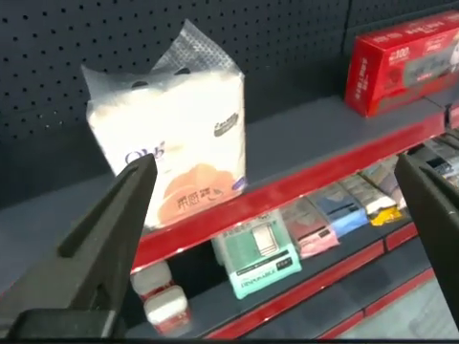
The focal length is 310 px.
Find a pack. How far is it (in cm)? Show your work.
Position in the image: (173, 143)
Endpoints: (104, 155), (244, 93)
Apparent span = sqrt((244 - 104)**2 + (155 - 93)**2) = 153 px
True span ~ 15.7 cm
Distance from the camera = focal length * true span / apparent span = 310 * 15.7 / 153 = 31.8 cm
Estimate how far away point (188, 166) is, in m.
0.345
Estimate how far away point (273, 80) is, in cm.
63.1
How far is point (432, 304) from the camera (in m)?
1.196
